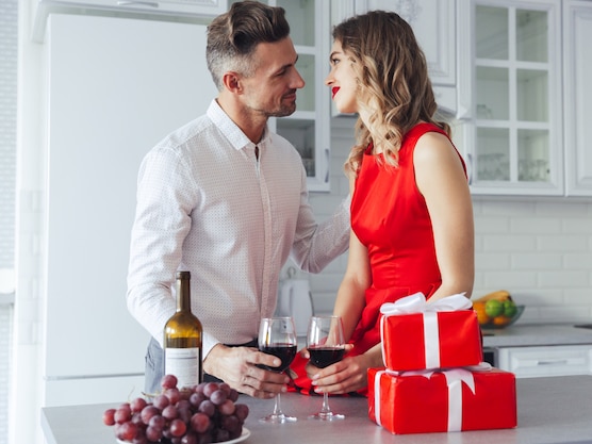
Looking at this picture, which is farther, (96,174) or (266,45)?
(96,174)

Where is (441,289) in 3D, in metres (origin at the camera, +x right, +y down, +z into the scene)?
(0.32, 0.15, 1.81)

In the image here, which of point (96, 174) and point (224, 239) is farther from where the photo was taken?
point (96, 174)

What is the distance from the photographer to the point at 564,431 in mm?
1429

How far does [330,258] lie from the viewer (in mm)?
2504

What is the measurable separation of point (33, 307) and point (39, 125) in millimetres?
766

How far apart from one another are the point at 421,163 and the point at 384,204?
159 mm

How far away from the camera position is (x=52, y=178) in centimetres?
278

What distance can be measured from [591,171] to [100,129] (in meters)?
2.39

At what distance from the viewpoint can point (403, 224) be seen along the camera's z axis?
6.51ft

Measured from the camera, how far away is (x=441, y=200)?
184 centimetres

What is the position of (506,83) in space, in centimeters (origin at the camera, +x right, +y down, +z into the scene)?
(100, -66, 387)

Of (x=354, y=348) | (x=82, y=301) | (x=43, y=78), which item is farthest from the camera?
(x=43, y=78)

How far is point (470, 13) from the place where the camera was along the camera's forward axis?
12.2ft

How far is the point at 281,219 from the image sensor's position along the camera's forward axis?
7.70 ft

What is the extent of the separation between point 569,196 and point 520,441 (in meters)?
2.74

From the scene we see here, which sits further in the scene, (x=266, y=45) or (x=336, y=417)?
(x=266, y=45)

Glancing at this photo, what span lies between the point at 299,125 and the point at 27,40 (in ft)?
3.91

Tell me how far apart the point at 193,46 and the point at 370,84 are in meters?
1.12

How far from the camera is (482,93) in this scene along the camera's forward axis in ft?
12.6

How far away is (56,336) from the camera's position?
2.78 meters

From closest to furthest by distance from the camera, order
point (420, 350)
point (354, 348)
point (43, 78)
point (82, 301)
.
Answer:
point (420, 350), point (354, 348), point (82, 301), point (43, 78)

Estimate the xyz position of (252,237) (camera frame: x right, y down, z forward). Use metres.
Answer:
(-0.12, 0.04, 2.27)
